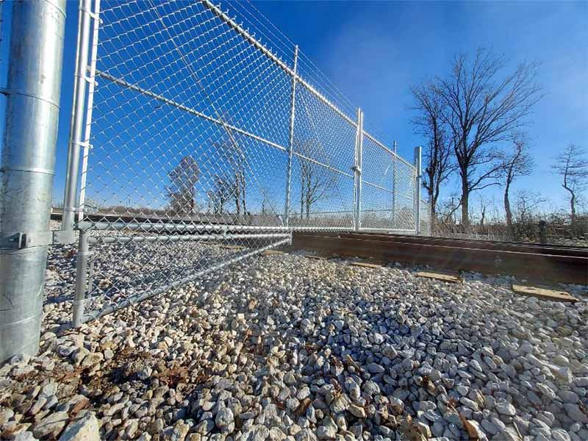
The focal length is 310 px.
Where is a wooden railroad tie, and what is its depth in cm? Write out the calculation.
Pixel: (543, 292)
Edges: (512, 287), (577, 299)
Apparent span = √((577 − 512)² + (299 − 287)²) = 66 px
Real span ≈ 23.0 cm
Depth = focal length × real span ÷ apparent span = 310 × 23.0 ÷ 66 = 108.0 cm
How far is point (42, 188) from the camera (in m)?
0.72
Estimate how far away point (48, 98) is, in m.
0.72
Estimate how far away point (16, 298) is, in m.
0.70
